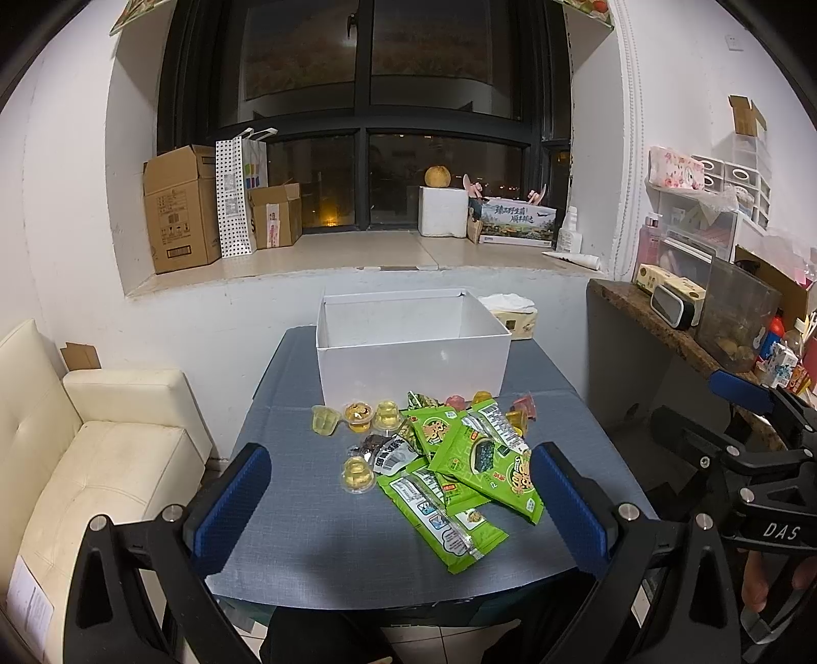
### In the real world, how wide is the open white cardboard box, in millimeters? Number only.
282

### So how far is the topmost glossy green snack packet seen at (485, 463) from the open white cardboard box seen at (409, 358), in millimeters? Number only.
178

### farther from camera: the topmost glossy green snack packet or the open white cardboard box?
open white cardboard box

